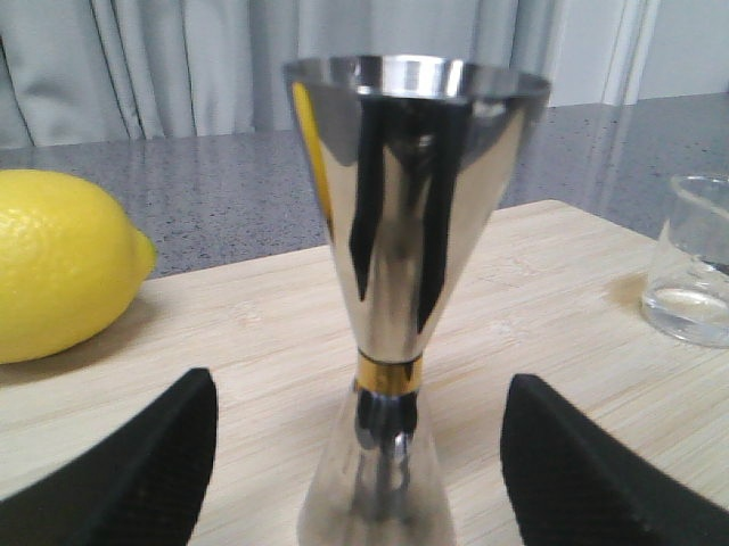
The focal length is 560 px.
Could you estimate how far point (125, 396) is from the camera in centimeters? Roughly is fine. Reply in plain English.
The z-distance from the camera to point (125, 396) is 19cm.

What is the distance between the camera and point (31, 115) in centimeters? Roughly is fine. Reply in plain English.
Along the camera's viewing axis, point (31, 115) is 49cm out.

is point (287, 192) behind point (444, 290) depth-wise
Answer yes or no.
Yes.

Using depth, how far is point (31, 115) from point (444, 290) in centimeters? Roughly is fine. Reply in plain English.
The distance from point (31, 115) to point (444, 290) is 51cm.

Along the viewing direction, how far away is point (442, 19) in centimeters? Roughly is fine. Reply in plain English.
The z-distance from the camera to point (442, 19) is 66cm.

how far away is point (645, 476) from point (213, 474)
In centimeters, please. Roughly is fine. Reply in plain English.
distance from point (213, 474) to point (645, 476) is roughly 12cm

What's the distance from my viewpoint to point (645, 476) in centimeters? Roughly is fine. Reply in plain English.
The depth at point (645, 476) is 8cm.

